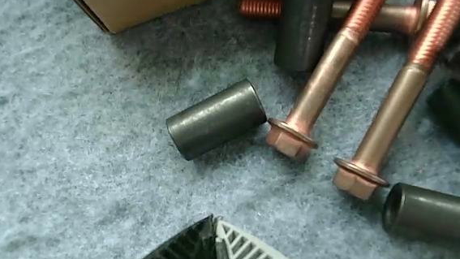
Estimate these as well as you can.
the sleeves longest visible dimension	3.4 cm
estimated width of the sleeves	1.7 cm
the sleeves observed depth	13.0 cm
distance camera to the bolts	12.7 cm
